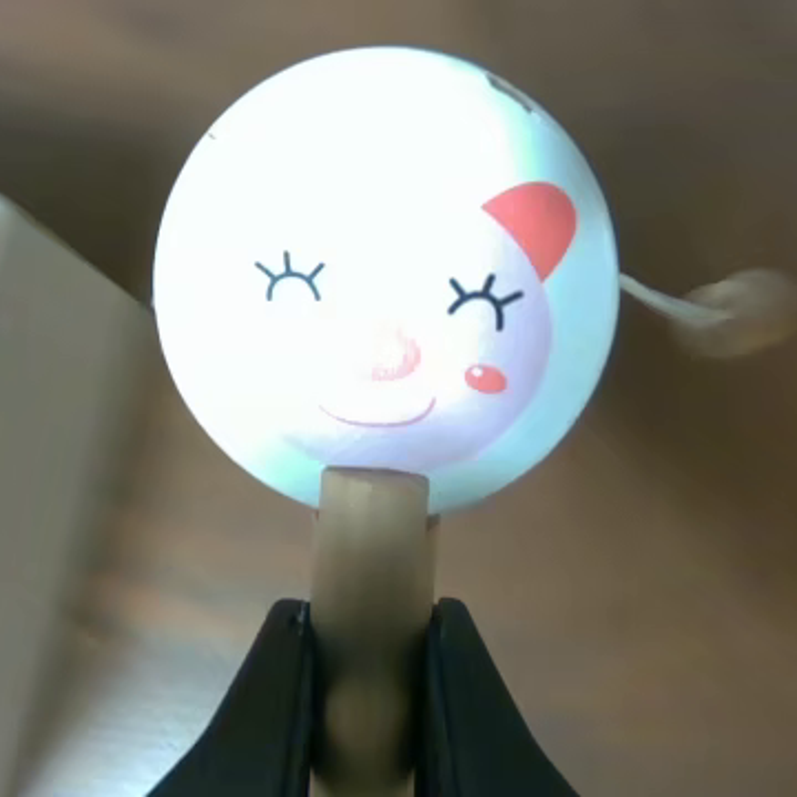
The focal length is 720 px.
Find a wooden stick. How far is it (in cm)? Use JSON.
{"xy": [375, 541], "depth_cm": 8.0}
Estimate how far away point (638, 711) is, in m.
0.23
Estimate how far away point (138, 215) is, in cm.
28.1
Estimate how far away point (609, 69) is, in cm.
27.5
